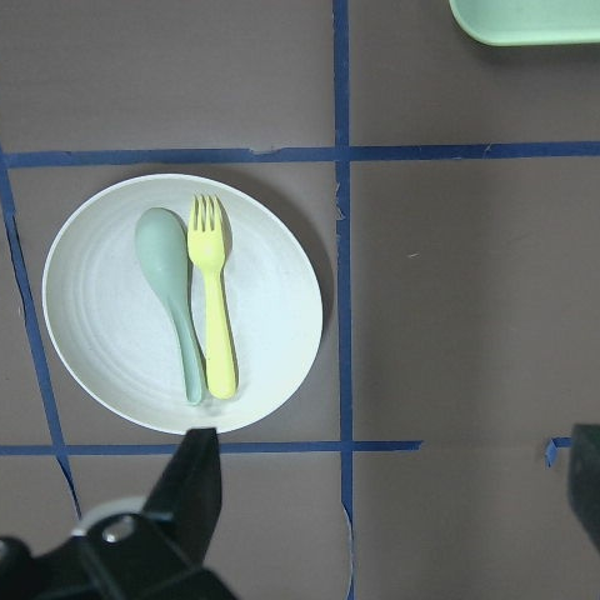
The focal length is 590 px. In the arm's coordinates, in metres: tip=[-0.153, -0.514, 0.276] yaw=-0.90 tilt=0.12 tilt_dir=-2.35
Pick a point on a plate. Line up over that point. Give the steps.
Plate: at (105, 311)
Going straight down, the gripper lands at: (369, 229)
Error right in the image ≈ -0.196 m
Error up in the image ≈ -0.057 m
Image right, in the arm's axes = (cos(yaw), sin(yaw)) = (cos(-0.90), sin(-0.90)) = (0.622, -0.783)
Image up, in the arm's axes = (-sin(yaw), cos(yaw)) = (0.783, 0.622)
Move = error right × image right + error up × image up = -0.196 × (0.622, -0.783) + (-0.057) × (0.783, 0.622) = (-0.167, 0.118) m
Target = tip + move = (-0.153, -0.514) + (-0.167, 0.118) = (-0.320, -0.396) m
Length of the move = √((-0.167)² + 0.118²) = 0.204 m
Lined up already (within 0.02 m)? 0.204 ≥ 0.02, so no
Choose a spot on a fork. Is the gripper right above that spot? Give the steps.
Fork: at (214, 311)
Going straight down, the gripper lands at: (369, 229)
Error right in the image ≈ -0.114 m
Error up in the image ≈ -0.057 m
Image right, in the arm's axes = (cos(yaw), sin(yaw)) = (cos(-0.90), sin(-0.90)) = (0.622, -0.783)
Image up, in the arm's axes = (-sin(yaw), cos(yaw)) = (0.783, 0.622)
Move = error right × image right + error up × image up = -0.114 × (0.622, -0.783) + (-0.057) × (0.783, 0.622) = (-0.116, 0.054) m
Target = tip + move = (-0.153, -0.514) + (-0.116, 0.054) = (-0.269, -0.460) m
Length of the move = √((-0.116)² + 0.054²) = 0.128 m
Lined up (within 0.02 m)? 0.128 ≥ 0.02, so no
